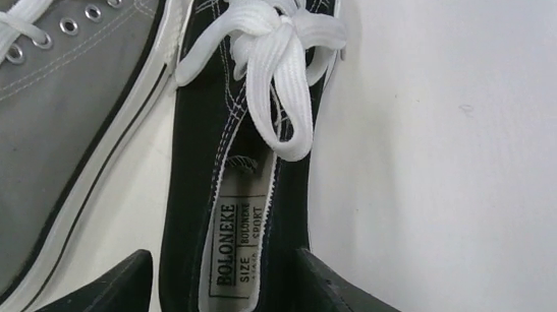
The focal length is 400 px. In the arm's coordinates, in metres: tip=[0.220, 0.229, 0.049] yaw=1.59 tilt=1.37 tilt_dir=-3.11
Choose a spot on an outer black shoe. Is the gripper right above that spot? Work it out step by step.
Outer black shoe: at (263, 21)
Where the gripper would land: (222, 257)
Offset right in the picture ≈ 0.018 m
Offset up in the picture ≈ 0.058 m
Picture right, in the arm's axes = (cos(yaw), sin(yaw)) = (cos(1.59), sin(1.59)) = (-0.019, 1.000)
Picture up, in the arm's axes = (-sin(yaw), cos(yaw)) = (-1.000, -0.019)
Move = offset right × picture right + offset up × picture up = 0.018 × (-0.019, 1.000) + 0.058 × (-1.000, -0.019) = (-0.058, 0.017) m
Goal = tip + move = (0.220, 0.229) + (-0.058, 0.017) = (0.162, 0.246) m
Length of the move = √((-0.058)² + 0.017²) = 0.060 m
Lined up (within 0.02 m)? 0.060 ≥ 0.02, so no
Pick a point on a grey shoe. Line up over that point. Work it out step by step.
Grey shoe: at (52, 72)
Where the gripper would land: (222, 257)
Offset right in the picture ≈ -0.076 m
Offset up in the picture ≈ 0.084 m
Picture right, in the arm's axes = (cos(yaw), sin(yaw)) = (cos(1.59), sin(1.59)) = (-0.019, 1.000)
Picture up, in the arm's axes = (-sin(yaw), cos(yaw)) = (-1.000, -0.019)
Move = offset right × picture right + offset up × picture up = -0.076 × (-0.019, 1.000) + 0.084 × (-1.000, -0.019) = (-0.083, -0.078) m
Goal = tip + move = (0.220, 0.229) + (-0.083, -0.078) = (0.137, 0.151) m
Length of the move = √((-0.083)² + (-0.078)²) = 0.114 m
Already lined up (within 0.02 m)? 0.114 ≥ 0.02, so no
